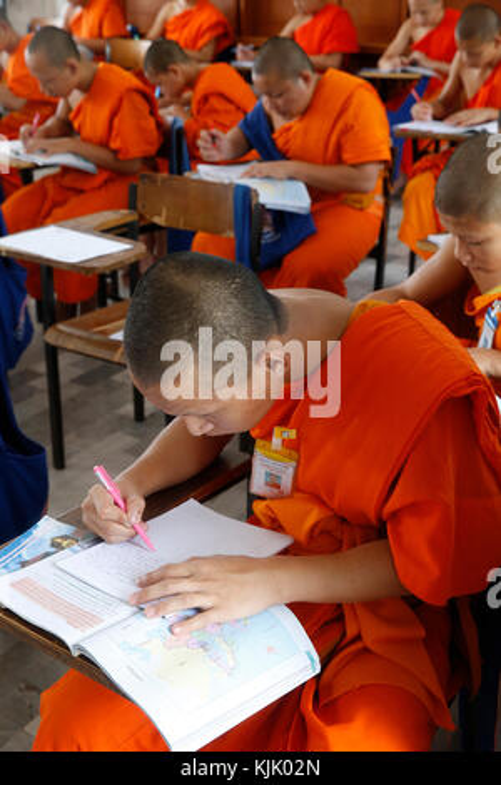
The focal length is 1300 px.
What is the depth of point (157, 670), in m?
1.738
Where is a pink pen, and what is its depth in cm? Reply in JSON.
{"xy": [121, 501], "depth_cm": 199.7}
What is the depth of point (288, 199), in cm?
346.7
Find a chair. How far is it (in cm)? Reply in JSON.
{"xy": [164, 214], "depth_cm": 337.9}
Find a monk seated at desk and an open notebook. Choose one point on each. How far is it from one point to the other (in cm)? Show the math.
Monk seated at desk: pixel (314, 156), depth: about 384.0 cm
Open notebook: pixel (263, 186), depth: about 356.5 cm
Gap in the image plane: about 20.5 cm
Depth gap = 384.0 - 356.5 = 27.5 cm
Distance = sqrt(gap in the image plane^2 + depth gap^2) = sqrt(20.5^2 + 27.5^2) = 34.3 cm
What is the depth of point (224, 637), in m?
1.795
